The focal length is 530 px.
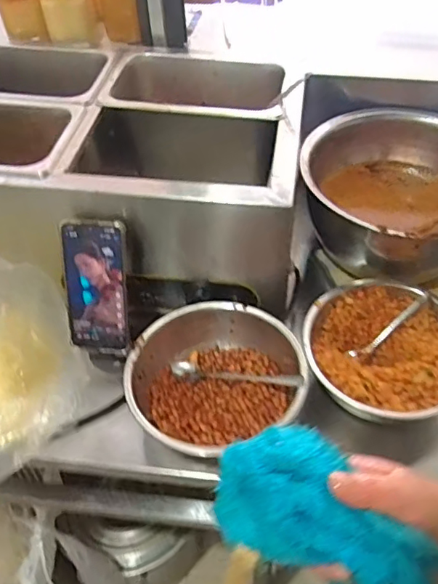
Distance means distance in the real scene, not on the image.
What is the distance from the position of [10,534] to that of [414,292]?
0.791m

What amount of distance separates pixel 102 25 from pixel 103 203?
1.512 feet

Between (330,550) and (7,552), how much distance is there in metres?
0.796

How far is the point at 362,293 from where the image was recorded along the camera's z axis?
72.6 cm

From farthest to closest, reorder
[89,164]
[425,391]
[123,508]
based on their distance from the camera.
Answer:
1. [89,164]
2. [123,508]
3. [425,391]

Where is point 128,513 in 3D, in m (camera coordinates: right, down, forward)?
(-0.135, 0.334, 0.786)

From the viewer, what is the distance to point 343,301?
2.384ft

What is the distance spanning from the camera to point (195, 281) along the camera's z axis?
2.392ft

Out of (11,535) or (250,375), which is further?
(11,535)

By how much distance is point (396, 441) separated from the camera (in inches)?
28.54

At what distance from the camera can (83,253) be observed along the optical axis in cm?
65.9

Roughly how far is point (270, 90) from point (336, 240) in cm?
25.4

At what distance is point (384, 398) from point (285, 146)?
0.331 m

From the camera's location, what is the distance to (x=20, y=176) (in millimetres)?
662

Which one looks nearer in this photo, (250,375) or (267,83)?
(250,375)

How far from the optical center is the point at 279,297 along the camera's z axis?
727 mm

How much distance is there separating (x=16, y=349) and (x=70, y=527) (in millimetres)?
630

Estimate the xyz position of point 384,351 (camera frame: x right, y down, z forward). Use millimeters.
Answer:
(226, 81, 709)

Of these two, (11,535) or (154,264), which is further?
(11,535)

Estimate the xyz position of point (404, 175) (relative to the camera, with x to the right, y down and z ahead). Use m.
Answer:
(0.315, -0.195, 0.899)

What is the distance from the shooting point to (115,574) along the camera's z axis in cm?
99.7

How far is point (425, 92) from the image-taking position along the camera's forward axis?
38.10 inches

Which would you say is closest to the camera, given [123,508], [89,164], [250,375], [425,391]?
[425,391]
